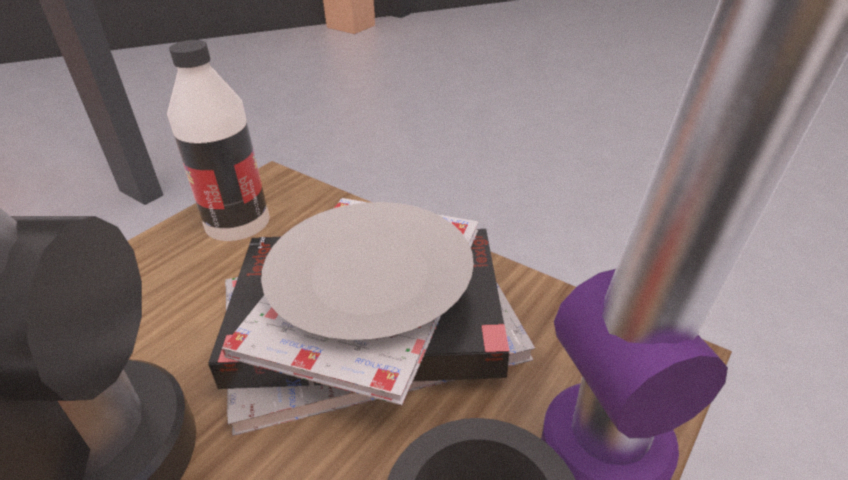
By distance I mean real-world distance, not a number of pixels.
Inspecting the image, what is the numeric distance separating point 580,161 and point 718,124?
5.887ft

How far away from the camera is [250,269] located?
45.8cm

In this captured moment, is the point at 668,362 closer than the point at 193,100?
Yes

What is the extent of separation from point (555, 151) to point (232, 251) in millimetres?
1619

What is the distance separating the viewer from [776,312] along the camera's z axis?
1359 mm

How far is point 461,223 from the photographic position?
1.581 ft

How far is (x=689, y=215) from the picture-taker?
228mm

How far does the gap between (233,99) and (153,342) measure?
21.4 cm

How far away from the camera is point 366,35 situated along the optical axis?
9.929ft

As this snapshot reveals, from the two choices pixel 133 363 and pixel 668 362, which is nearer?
pixel 668 362

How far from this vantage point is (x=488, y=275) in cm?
44.4

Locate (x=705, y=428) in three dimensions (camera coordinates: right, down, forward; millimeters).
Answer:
(551, 369, 1119)

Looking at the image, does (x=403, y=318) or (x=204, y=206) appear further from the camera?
(x=204, y=206)

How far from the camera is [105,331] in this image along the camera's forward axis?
0.294m

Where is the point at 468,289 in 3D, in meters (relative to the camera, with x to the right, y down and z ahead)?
(0.034, 0.037, 0.432)

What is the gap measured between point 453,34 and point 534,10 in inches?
24.07

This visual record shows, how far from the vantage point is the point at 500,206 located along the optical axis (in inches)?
68.49
